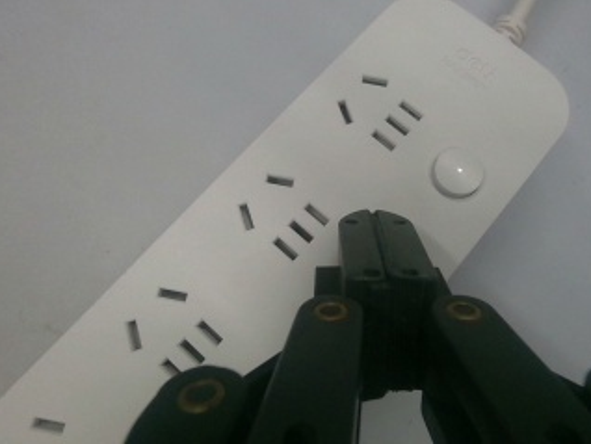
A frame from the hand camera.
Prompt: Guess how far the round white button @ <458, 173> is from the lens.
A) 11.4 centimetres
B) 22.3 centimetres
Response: A

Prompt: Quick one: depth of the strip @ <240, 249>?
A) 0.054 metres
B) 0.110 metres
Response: B

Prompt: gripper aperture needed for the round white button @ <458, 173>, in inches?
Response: 0.6 inches.

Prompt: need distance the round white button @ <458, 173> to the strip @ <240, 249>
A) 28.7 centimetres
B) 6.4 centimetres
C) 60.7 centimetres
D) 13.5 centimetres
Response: B

